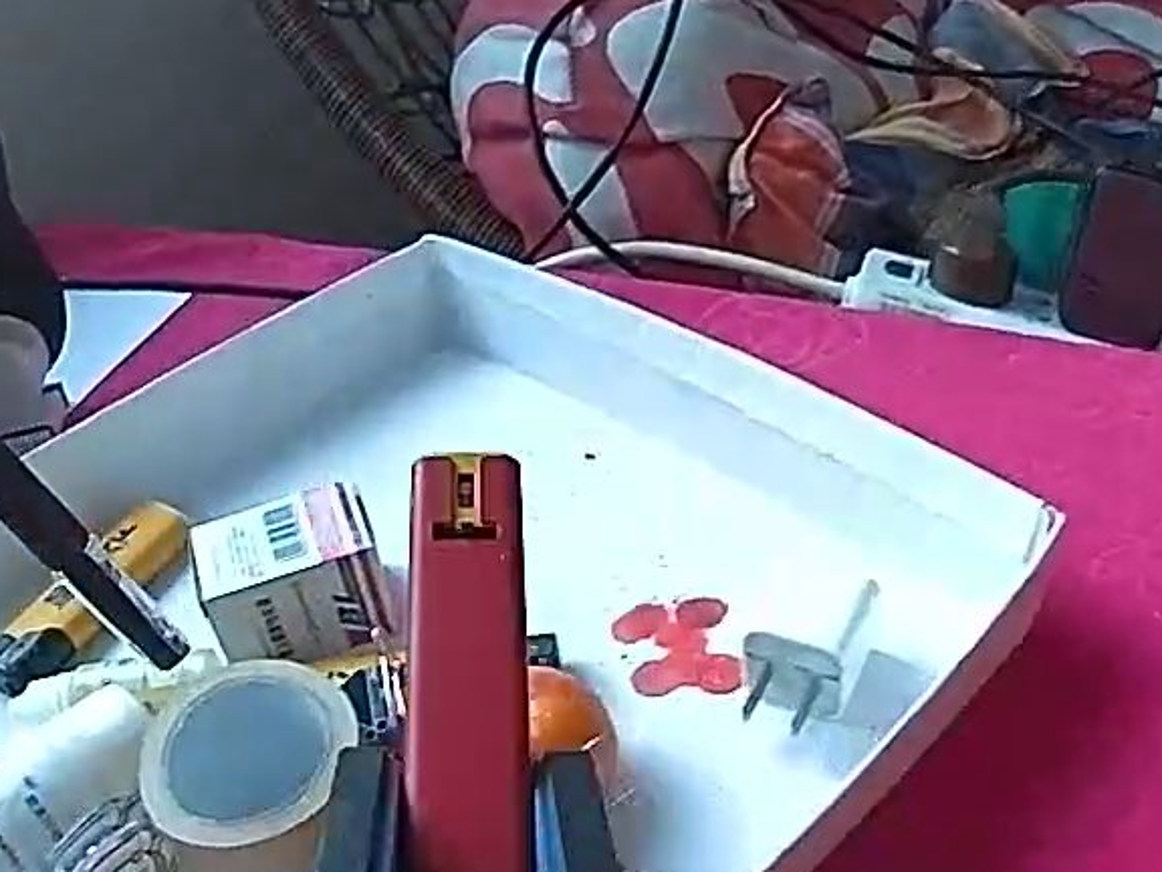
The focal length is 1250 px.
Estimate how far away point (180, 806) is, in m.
0.246
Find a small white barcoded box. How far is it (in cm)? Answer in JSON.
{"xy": [285, 594], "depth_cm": 32.1}
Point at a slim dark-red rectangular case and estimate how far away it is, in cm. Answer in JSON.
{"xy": [467, 832], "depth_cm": 10.8}
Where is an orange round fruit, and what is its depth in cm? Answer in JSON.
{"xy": [567, 711], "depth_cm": 26.9}
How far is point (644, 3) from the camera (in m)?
0.493
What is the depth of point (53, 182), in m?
0.682
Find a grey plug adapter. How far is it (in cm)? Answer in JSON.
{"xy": [793, 675], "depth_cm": 28.5}
